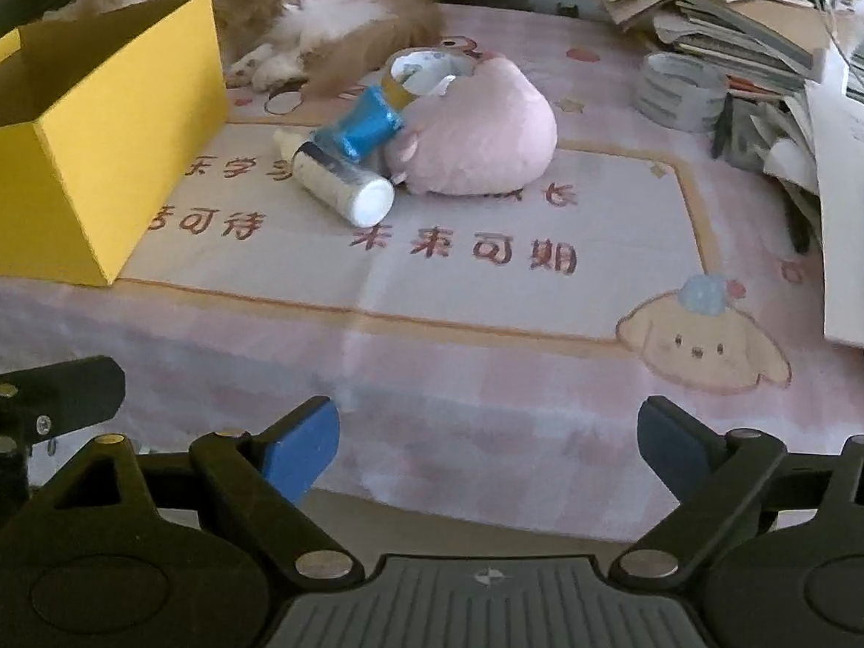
Prompt: Approaching the pink plush toy to sweep it over to the furry tan-and-white cat: come at it from the right or left, in camera terms?
Response: right

Prompt: Should the photographer's focus distance for the furry tan-and-white cat be set nearer or farther compared with that for the white bottle at [356, 192]?
Response: farther

Prompt: If the furry tan-and-white cat were shoved sideways into the pink plush toy, which side of the furry tan-and-white cat would take the hit, right or left, as the camera sees it?
Response: right

Prompt: Which of the furry tan-and-white cat or the white bottle at [356, 192] survives longer if the picture is cropped upward from its bottom?
Response: the furry tan-and-white cat

